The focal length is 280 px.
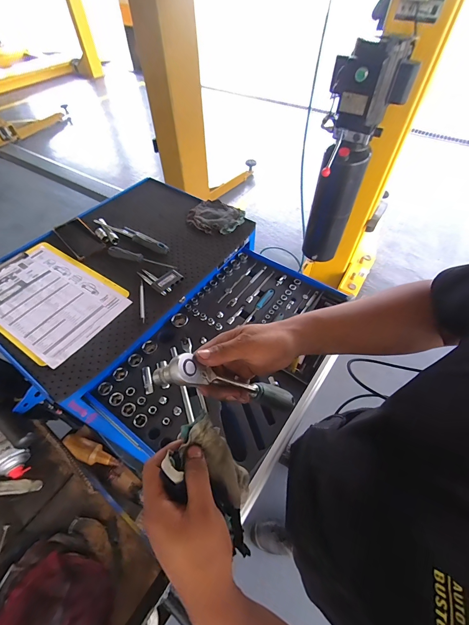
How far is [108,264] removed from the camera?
738 mm

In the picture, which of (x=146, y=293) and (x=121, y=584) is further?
(x=146, y=293)

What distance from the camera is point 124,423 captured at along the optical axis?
571mm

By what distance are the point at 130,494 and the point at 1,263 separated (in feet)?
3.261

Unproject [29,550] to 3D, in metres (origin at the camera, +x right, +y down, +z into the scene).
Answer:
(-0.369, 0.428, 0.508)

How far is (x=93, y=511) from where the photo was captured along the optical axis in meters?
0.546

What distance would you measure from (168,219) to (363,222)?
107.7cm

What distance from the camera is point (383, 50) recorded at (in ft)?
2.766

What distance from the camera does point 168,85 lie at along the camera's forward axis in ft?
4.986

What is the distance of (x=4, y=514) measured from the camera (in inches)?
21.38

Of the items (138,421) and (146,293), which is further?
(146,293)

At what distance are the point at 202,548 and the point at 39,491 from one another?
505mm

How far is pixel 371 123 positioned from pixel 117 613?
1.413 metres

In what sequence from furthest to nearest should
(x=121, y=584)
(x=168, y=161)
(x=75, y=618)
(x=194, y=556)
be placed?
(x=168, y=161) > (x=121, y=584) > (x=75, y=618) > (x=194, y=556)

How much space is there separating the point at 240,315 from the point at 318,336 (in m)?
0.396

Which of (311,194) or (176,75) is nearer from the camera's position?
(176,75)

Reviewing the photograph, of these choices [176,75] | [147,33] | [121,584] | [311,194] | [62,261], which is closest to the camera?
[121,584]

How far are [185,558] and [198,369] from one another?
0.544 ft

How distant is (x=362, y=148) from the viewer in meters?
1.029

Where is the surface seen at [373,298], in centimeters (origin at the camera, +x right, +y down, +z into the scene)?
(18.9, -2.0, 38.6)

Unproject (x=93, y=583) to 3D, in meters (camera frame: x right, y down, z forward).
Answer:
(-0.239, 0.459, 0.479)

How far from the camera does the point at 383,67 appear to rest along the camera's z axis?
83.3 centimetres

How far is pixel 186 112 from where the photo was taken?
1.686 m
